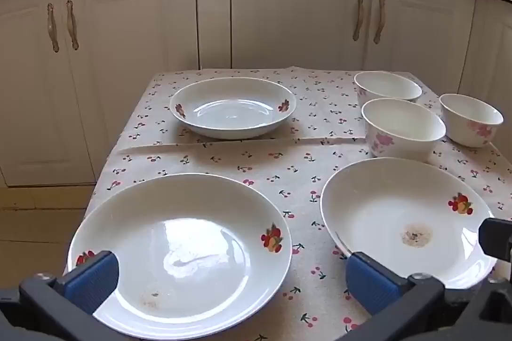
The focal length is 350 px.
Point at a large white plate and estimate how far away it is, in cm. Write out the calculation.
Pixel: (230, 107)
Edges: (170, 108), (295, 108)
Size in pixels = 295 - 170 = 125 px
Real size ≈ 17.7 cm
Distance from the camera = focal length * real size / size in pixels = 350 * 17.7 / 125 = 49.6 cm
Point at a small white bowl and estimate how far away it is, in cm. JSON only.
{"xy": [473, 122], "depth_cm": 39.9}
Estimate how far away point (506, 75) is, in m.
0.742
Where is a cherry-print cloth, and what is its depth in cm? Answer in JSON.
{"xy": [288, 164], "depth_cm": 41.5}
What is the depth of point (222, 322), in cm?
22.8
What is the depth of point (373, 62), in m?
0.929
